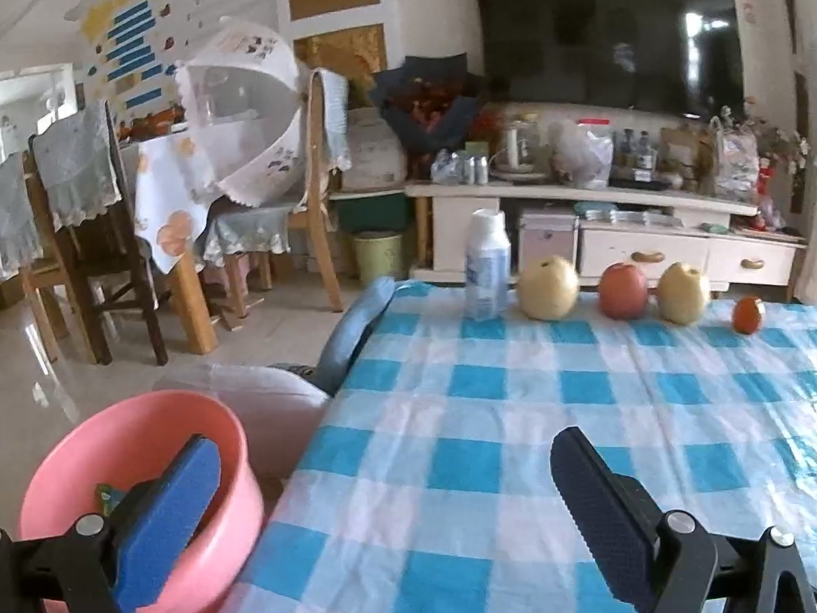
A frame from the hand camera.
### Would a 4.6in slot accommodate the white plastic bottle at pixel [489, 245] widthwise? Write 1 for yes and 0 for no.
1

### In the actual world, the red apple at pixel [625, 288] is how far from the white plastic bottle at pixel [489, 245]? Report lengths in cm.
18.7cm

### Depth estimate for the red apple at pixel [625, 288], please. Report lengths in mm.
461mm

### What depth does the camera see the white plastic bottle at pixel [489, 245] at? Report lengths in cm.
47.0cm

